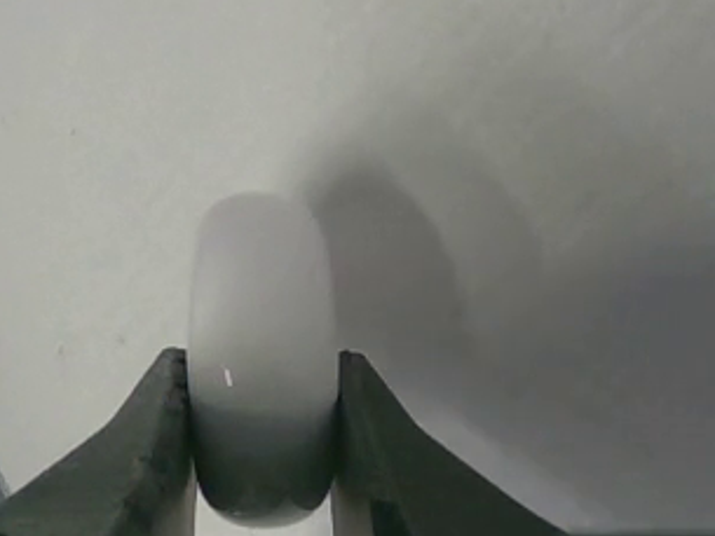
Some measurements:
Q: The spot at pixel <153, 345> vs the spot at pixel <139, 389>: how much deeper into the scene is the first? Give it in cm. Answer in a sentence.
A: Behind the spot at pixel <139, 389>, at a greater camera distance, sits the spot at pixel <153, 345>, by 6.5 cm.
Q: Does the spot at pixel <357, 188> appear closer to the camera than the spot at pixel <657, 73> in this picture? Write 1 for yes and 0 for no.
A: 0
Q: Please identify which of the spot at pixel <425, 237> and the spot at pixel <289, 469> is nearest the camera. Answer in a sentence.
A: Comparing the spot at pixel <425, 237> and the spot at pixel <289, 469>, the smaller distance from the camera belongs to the spot at pixel <289, 469>.
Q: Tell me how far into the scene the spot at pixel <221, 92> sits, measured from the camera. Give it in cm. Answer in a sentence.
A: From the look of it, the spot at pixel <221, 92> is 16.7 cm from the camera.
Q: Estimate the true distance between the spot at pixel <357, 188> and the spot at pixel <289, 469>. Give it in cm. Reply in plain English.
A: Straight-line distance, the spot at pixel <357, 188> to the spot at pixel <289, 469>: 5.5 cm.
